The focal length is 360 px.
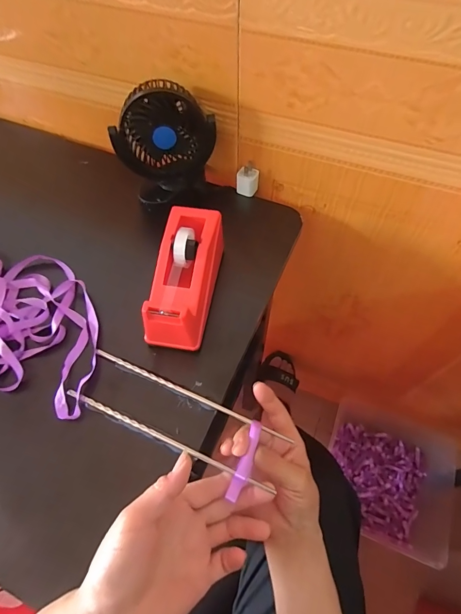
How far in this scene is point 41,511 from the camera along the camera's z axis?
0.318m

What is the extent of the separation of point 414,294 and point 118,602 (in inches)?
22.52

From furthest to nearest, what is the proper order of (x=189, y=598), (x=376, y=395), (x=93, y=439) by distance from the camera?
(x=376, y=395) > (x=93, y=439) > (x=189, y=598)

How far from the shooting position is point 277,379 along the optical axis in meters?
0.944

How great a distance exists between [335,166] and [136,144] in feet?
0.832

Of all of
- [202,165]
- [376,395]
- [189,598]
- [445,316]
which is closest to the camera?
[189,598]

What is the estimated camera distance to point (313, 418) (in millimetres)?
1080

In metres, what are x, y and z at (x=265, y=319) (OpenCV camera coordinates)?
(0.061, 0.023, 0.631)

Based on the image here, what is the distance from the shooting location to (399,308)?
65.0cm

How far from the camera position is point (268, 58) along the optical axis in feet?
1.279

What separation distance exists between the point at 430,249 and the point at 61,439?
0.517 m

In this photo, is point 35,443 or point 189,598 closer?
point 189,598

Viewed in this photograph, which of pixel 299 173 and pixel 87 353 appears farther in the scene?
pixel 299 173

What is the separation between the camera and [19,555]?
0.982 feet

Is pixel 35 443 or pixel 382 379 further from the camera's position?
pixel 382 379

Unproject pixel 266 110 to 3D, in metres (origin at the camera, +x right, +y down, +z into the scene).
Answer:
(0.044, -0.240, 0.438)

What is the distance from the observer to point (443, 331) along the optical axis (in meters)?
0.659

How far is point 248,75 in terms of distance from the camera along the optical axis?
1.344 ft

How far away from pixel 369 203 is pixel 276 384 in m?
0.598

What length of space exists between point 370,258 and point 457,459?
0.706 meters

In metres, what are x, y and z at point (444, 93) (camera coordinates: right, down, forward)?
(0.208, -0.208, 0.349)

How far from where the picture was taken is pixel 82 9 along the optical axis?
426mm

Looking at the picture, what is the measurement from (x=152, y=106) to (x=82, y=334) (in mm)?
270
